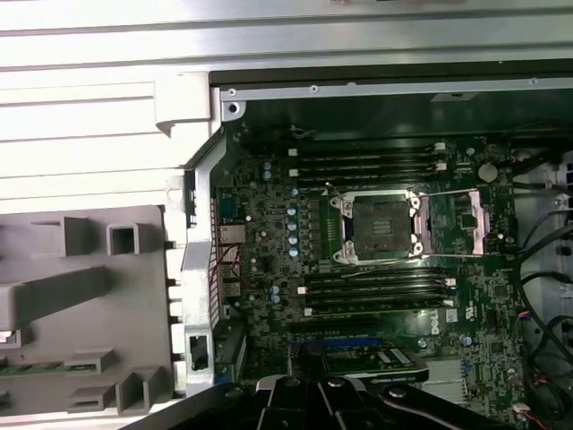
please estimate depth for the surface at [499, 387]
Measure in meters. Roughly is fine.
0.36 meters.

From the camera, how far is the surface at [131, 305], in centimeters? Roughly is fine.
37 centimeters.

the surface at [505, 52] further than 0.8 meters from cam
No.

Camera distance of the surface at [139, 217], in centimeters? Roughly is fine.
37 centimeters.

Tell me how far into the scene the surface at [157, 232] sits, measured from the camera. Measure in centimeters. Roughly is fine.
37 centimeters.

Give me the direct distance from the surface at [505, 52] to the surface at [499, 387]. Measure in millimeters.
361 millimeters.

